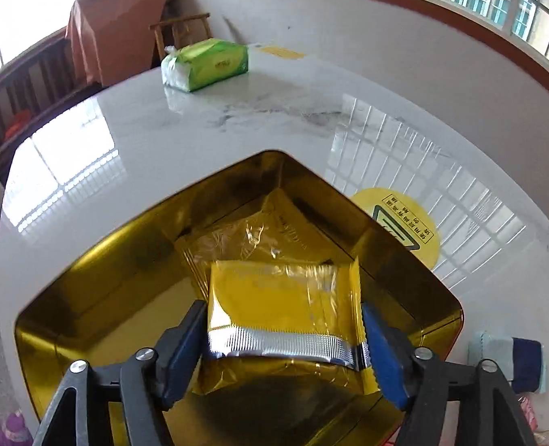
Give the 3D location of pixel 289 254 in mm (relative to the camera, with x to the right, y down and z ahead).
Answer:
(10, 21, 162)

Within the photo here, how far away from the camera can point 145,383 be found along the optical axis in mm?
55

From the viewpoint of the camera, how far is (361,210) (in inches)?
5.77

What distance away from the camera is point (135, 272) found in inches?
6.34

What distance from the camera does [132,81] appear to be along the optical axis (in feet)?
1.365

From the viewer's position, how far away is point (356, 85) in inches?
16.01

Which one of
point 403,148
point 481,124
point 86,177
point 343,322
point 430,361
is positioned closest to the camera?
point 430,361

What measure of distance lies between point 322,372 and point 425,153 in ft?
1.026

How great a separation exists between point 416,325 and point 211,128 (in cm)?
29.5

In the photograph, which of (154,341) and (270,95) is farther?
(270,95)

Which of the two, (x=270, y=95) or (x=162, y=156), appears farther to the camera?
(x=270, y=95)

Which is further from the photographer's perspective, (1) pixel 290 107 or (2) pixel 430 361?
(1) pixel 290 107

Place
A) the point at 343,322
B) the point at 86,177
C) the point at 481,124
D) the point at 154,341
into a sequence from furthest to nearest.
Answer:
the point at 481,124, the point at 86,177, the point at 154,341, the point at 343,322

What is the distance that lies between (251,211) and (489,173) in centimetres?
38.5

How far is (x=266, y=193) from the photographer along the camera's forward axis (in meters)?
0.195

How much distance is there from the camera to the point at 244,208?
0.604 feet

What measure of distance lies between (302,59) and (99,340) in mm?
610

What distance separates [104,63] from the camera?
127.5 centimetres

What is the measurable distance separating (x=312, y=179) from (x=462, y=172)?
264 mm

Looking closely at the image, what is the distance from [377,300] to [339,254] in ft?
0.143

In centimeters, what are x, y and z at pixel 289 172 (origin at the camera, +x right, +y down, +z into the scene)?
(1.1, -3.7, 18.0)

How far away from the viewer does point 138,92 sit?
1.216 feet

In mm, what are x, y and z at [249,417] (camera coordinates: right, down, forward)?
(-16, 114, 114)
